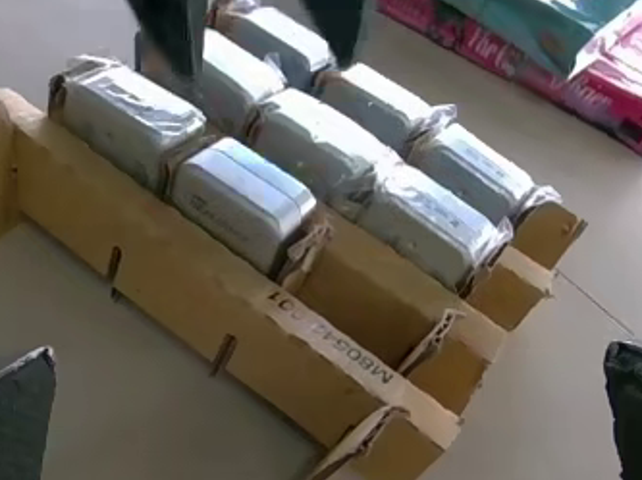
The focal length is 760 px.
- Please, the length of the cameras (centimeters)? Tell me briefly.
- Approximately 4.6cm.
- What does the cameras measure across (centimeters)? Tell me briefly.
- Best guess: 3.0cm.
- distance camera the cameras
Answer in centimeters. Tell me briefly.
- It's roughly 23.4cm from the lens.
